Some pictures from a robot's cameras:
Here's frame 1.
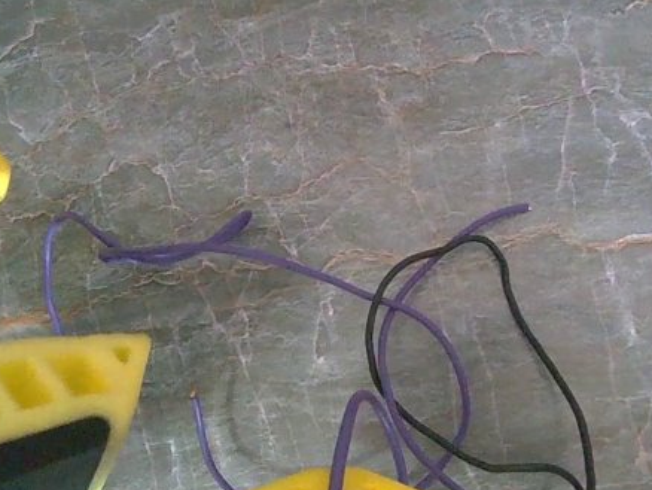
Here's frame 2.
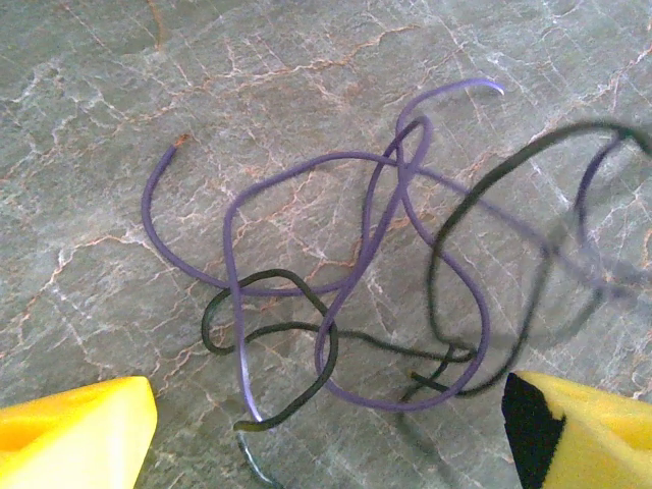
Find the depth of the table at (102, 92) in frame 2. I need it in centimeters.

10.4 centimeters

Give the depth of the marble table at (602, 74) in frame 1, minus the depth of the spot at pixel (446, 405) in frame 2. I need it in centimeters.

4.0 centimeters

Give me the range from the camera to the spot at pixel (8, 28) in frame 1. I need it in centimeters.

19.8 centimeters

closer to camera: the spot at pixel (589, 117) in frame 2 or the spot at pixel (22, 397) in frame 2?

the spot at pixel (22, 397) in frame 2

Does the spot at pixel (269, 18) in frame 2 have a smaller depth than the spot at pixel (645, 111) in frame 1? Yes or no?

yes

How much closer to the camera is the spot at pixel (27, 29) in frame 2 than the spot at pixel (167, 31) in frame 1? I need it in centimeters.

8.3 centimeters

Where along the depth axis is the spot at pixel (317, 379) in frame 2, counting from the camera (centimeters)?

10.6 centimeters

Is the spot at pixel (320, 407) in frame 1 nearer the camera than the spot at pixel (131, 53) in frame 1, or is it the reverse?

the spot at pixel (320, 407) in frame 1

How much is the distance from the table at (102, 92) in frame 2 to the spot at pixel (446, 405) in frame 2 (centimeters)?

12.7 centimeters

